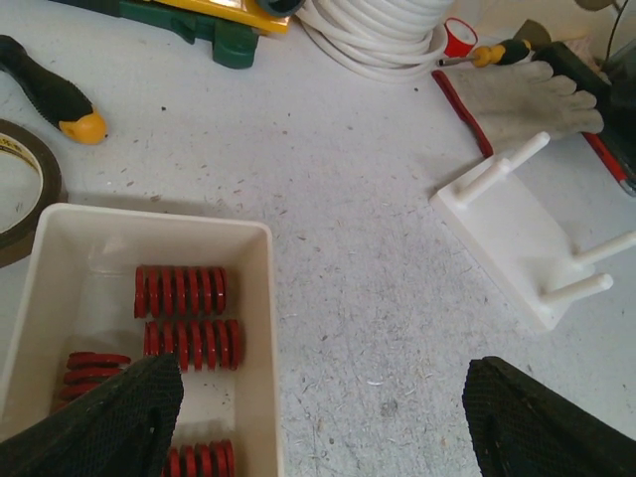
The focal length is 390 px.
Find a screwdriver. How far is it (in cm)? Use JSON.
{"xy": [63, 104], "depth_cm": 25.2}
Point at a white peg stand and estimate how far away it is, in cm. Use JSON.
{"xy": [493, 214], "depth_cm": 39.8}
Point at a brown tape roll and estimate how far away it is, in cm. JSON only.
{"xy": [18, 143], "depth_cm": 23.8}
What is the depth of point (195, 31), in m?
0.346
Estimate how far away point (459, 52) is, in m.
0.499
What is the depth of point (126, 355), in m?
0.223
